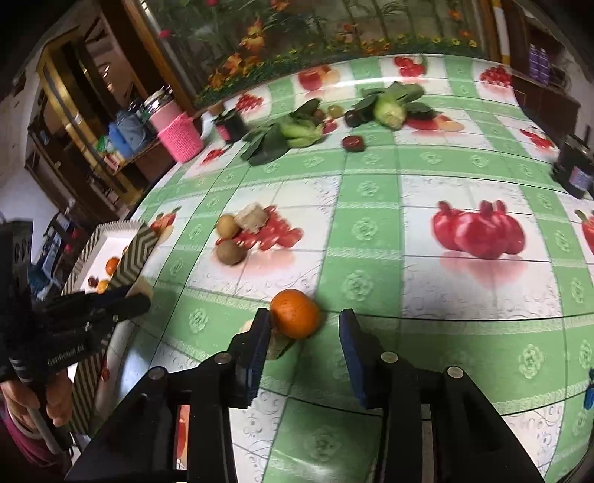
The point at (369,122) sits 11.2 inches from the camera.
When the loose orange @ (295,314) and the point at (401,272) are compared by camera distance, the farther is the point at (401,272).
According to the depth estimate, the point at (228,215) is 8.2 inches from the camera.
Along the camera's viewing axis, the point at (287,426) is 4.2 inches out.
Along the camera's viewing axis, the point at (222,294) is 7.2 inches out.
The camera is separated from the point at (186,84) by 38.7 inches.
